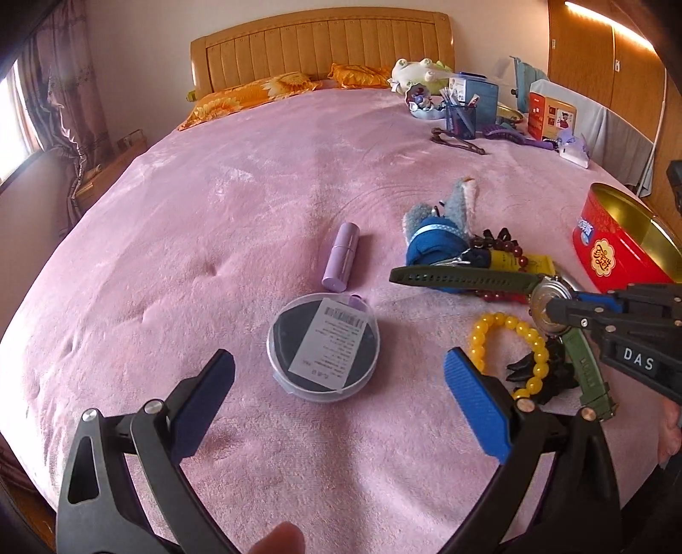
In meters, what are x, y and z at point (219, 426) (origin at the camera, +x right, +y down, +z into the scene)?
(-0.080, 0.099, 0.143)

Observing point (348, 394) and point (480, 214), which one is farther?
point (480, 214)

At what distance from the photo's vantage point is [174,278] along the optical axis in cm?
26.1

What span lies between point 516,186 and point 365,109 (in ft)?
1.763

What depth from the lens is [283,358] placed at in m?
0.155

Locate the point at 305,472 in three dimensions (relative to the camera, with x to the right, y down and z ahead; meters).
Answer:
(-0.020, 0.115, 0.124)

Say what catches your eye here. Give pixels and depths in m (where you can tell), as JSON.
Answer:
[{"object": "black hair tie", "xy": [558, 378]}, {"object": "round clear case", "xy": [322, 346]}, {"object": "purple tube", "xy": [341, 263], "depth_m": 0.233}, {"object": "blue plush toy", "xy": [439, 239], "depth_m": 0.181}, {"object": "pen holder", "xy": [460, 118], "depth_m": 0.517}, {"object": "pink bedspread", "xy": [238, 201], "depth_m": 0.360}]

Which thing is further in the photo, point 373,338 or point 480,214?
point 480,214

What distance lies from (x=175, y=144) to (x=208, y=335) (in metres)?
0.987

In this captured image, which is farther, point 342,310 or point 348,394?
point 342,310

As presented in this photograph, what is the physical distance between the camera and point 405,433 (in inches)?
5.40

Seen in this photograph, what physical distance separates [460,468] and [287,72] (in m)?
1.887

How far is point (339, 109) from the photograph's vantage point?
0.694m

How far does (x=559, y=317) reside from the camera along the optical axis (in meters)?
0.133

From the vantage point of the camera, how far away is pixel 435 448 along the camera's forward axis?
0.125m

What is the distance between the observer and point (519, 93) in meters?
1.133

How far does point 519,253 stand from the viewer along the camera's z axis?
187 millimetres

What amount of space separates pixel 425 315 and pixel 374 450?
0.348 feet
